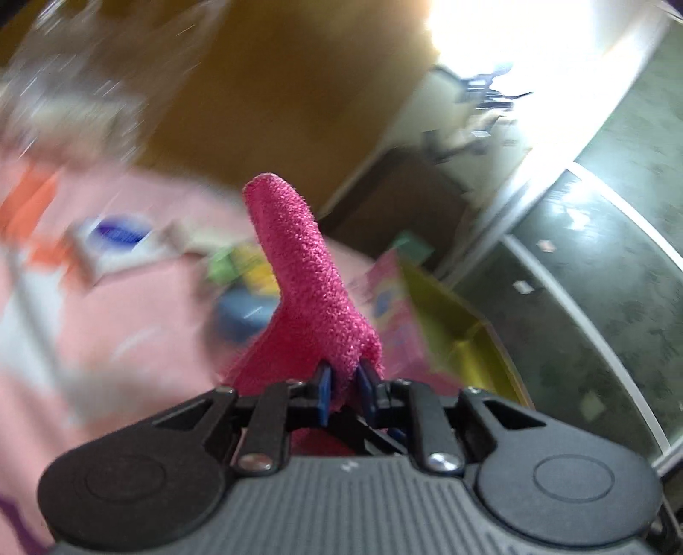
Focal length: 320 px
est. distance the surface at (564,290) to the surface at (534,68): 53.5 cm
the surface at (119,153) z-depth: 30.3 cm
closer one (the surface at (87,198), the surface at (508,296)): the surface at (87,198)
